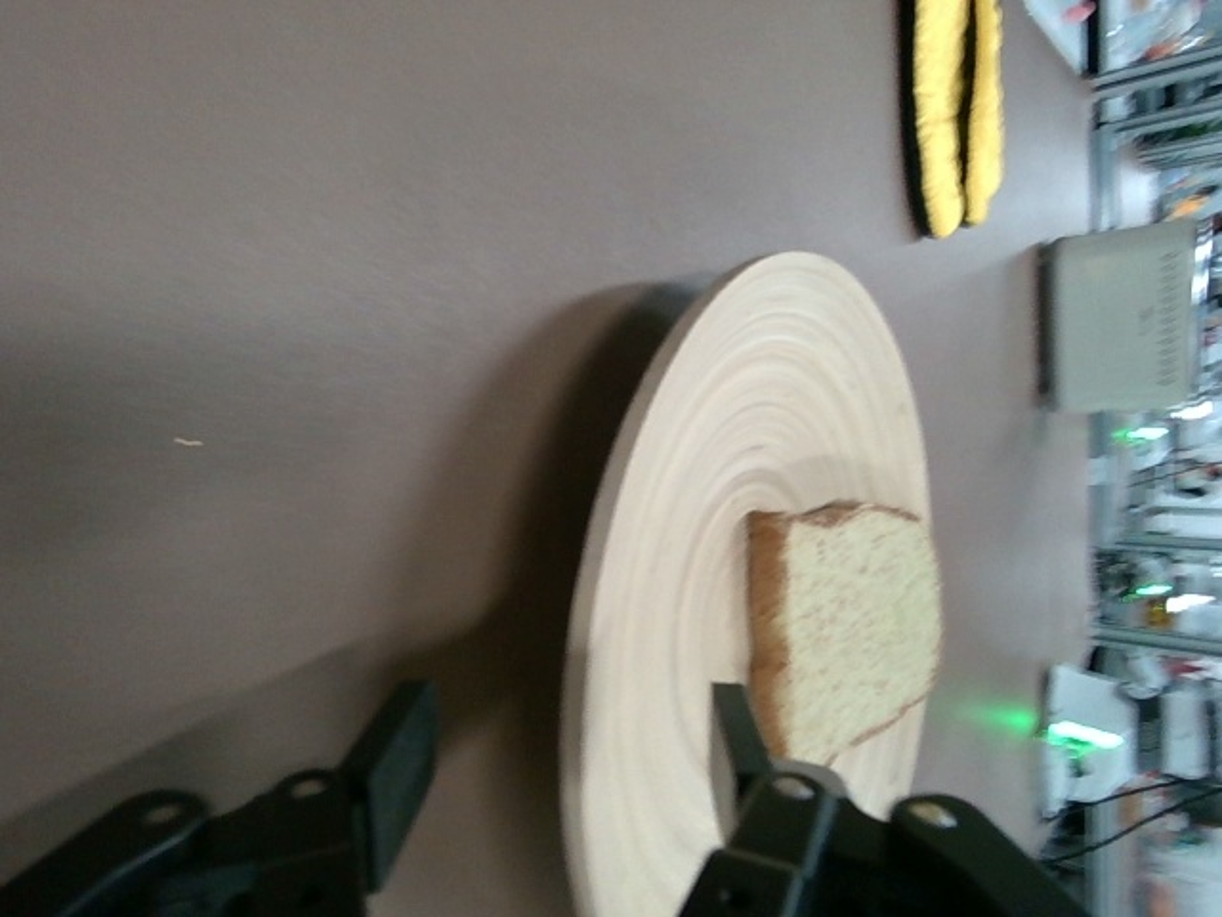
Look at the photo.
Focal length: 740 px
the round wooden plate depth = 12 inches
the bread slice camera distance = 13 inches
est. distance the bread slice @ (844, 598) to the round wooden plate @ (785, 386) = 4 inches
